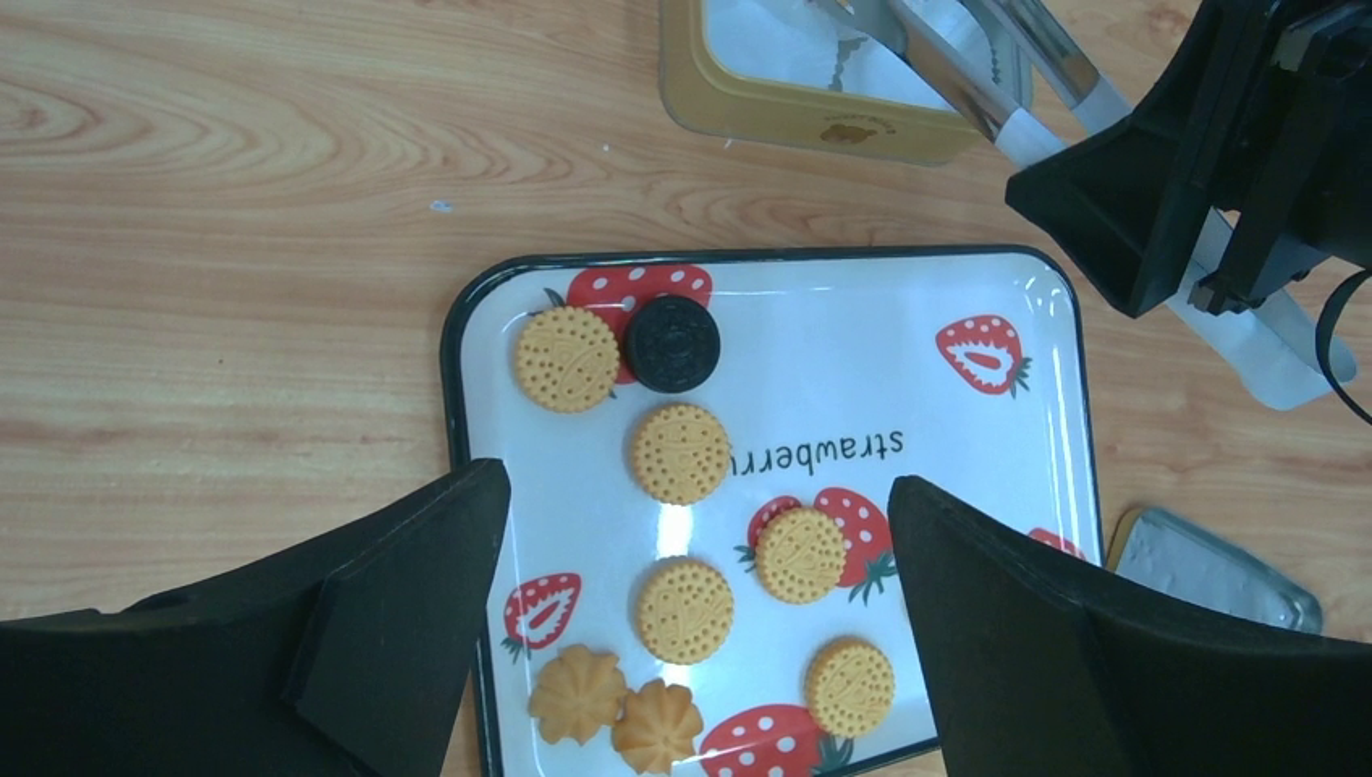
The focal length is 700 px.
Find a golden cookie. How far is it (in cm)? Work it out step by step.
Pixel: (678, 445)
Opposite edges: (680, 403), (680, 504)
Apparent size = 504 - 403 = 101 px
Real size ~ 4.7 cm
Depth = focal length * real size / apparent size = 700 * 4.7 / 101 = 32.6 cm
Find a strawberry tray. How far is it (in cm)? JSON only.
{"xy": [898, 371], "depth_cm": 38.2}
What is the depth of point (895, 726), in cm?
36.5
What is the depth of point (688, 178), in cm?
35.1
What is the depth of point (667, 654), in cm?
32.3
